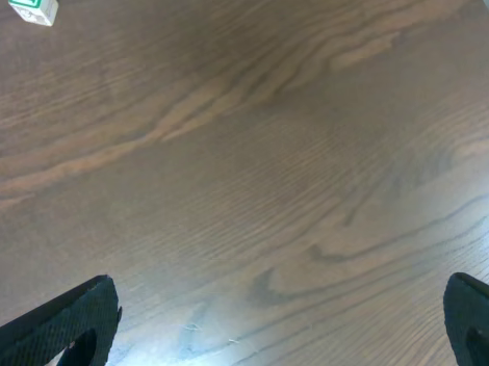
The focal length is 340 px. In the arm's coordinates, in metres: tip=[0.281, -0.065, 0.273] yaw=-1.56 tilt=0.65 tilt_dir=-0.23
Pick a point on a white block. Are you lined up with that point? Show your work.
White block: pixel (40, 11)
Spot straight below the gripper: (230, 261)
Offset right in the picture ≈ -0.209 m
Offset up in the picture ≈ 0.254 m
Picture right, in the arm's axes = (cos(yaw), sin(yaw)) = (cos(-1.56), sin(-1.56)) = (0.011, -1.000)
Picture up, in the arm's axes = (-sin(yaw), cos(yaw)) = (1.000, 0.011)
Move = offset right × picture right + offset up × picture up = -0.209 × (0.011, -1.000) + 0.254 × (1.000, 0.011) = (0.252, 0.212) m
Target = tip + move = (0.281, -0.065) + (0.252, 0.212) = (0.533, 0.147) m
Distance to move = √(0.252² + 0.212²) = 0.329 m
Lined up (within 0.02 m)? 0.329 ≥ 0.02, so no
